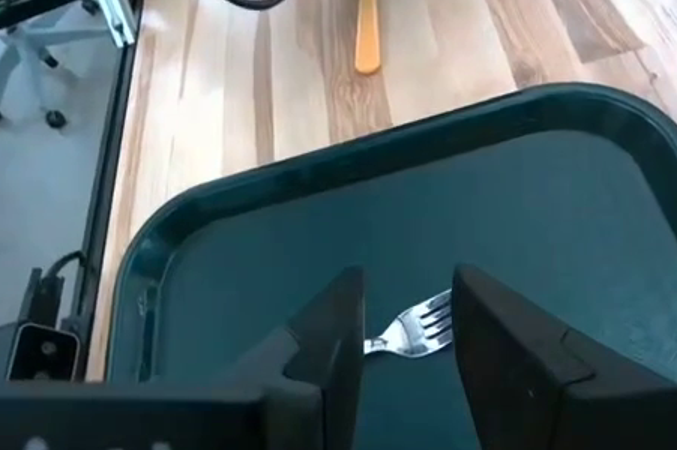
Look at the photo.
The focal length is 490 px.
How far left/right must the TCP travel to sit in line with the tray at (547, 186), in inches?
Right: 4 inches

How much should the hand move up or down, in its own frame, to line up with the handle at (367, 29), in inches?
Up: 2 inches

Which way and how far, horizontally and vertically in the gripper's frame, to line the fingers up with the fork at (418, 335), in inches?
Right: 1 inch, down: 4 inches

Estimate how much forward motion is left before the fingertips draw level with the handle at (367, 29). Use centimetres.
Approx. 31 centimetres

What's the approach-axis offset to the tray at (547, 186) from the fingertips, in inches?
Approx. 7 inches

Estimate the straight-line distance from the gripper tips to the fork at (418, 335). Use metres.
Approx. 0.17 metres

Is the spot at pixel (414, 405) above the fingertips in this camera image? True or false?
False

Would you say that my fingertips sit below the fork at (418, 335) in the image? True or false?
False

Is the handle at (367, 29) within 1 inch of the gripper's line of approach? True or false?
False

